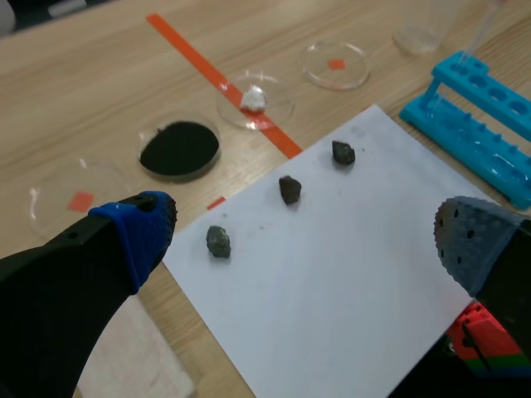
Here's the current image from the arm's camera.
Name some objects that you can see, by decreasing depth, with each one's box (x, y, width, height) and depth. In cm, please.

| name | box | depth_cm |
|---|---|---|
| clear petri dish | [301, 41, 69, 49] | 42.8 |
| clear plastic cup | [393, 0, 74, 54] | 42.4 |
| clear petri dish | [216, 70, 79, 60] | 38.9 |
| white powder | [240, 85, 26, 27] | 37.4 |
| blue test tube rack | [400, 52, 131, 157] | 34.8 |
| clear petri dish | [137, 110, 84, 73] | 34.7 |
| black powder | [140, 121, 79, 55] | 34.6 |
| dark rock | [332, 141, 23, 25] | 33.4 |
| clear petri dish | [29, 159, 101, 80] | 31.3 |
| plastic pipette | [432, 0, 75, 114] | 31.3 |
| dark rock | [279, 176, 22, 29] | 31.1 |
| white paper sheet | [164, 106, 321, 292] | 28.6 |
| dark rock | [207, 226, 24, 33] | 27.8 |
| red plastic part | [447, 303, 75, 57] | 24.4 |

